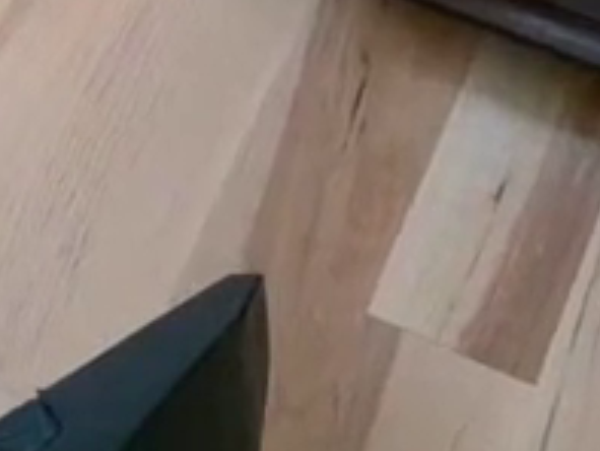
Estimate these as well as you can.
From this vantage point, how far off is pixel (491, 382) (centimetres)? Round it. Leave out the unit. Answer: 23
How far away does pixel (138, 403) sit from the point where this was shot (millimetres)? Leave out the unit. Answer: 77
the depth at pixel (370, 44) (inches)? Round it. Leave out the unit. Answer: 10
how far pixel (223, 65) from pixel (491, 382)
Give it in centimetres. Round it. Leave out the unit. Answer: 10
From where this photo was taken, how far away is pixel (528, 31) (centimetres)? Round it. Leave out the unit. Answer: 24
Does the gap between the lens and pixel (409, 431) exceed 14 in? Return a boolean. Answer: False
